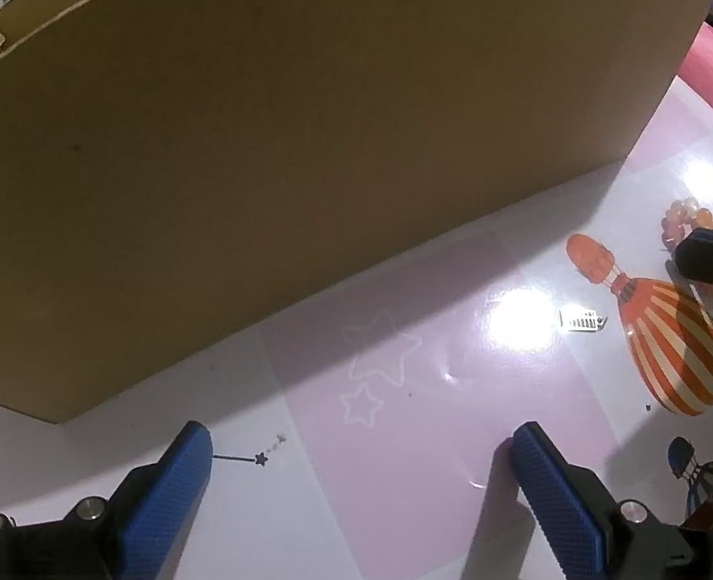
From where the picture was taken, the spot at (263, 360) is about 109 millimetres away.
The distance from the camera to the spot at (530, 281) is 118 millimetres.
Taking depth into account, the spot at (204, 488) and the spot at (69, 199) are 80 millimetres apart.
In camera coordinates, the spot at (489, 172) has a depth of 104 millimetres.
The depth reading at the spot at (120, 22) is 31 millimetres.
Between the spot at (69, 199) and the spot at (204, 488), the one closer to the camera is the spot at (69, 199).
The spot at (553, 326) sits 110 millimetres from the camera.
